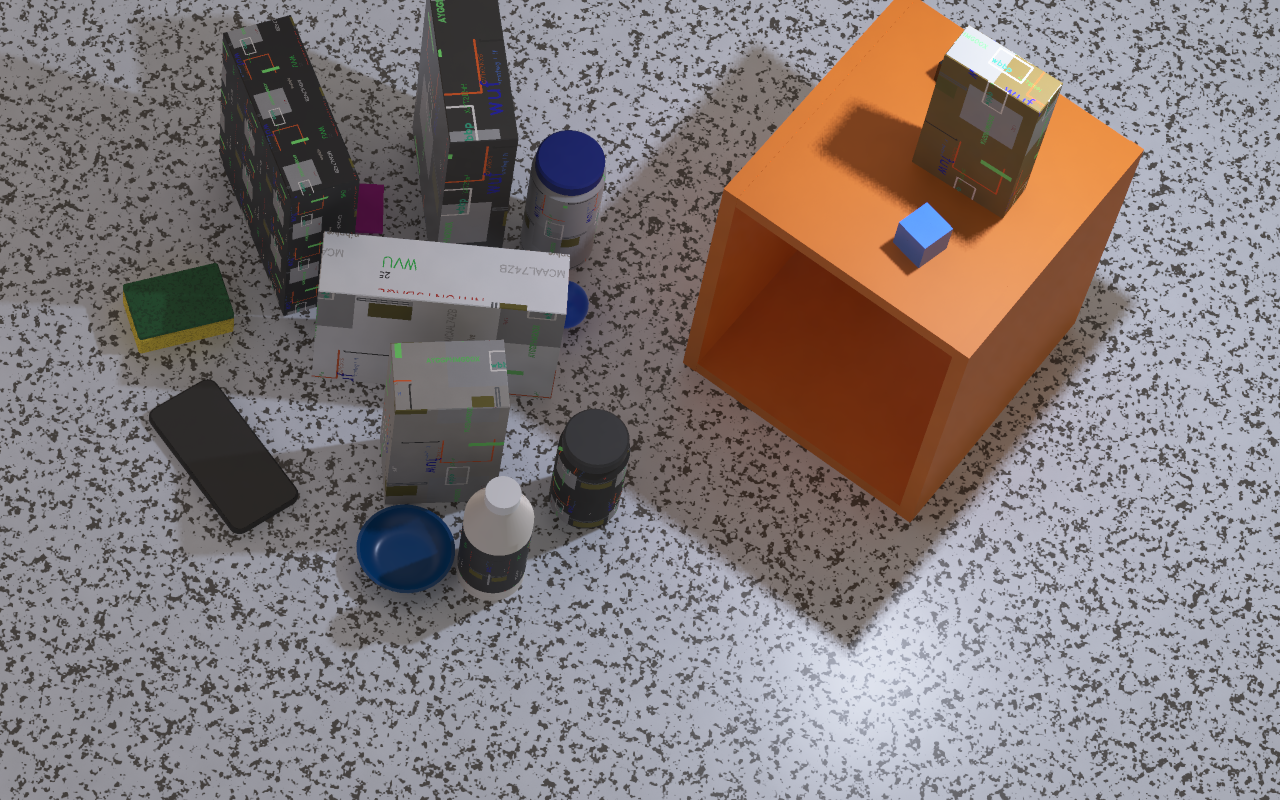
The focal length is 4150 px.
camera range to the box at (464,123) = 3.50 meters.
the jar at (564,196) depth (from camera) = 3.60 meters.
the box at (464,123) distance from the jar at (564,196) = 0.14 meters.
the point at (206,431) depth value = 3.59 meters.
lens-to-point at (544,281) distance = 3.53 meters.
the point at (1137,13) ↔ the point at (863,610) distance = 0.70 meters.
the point at (863,610) camera distance = 3.58 meters.
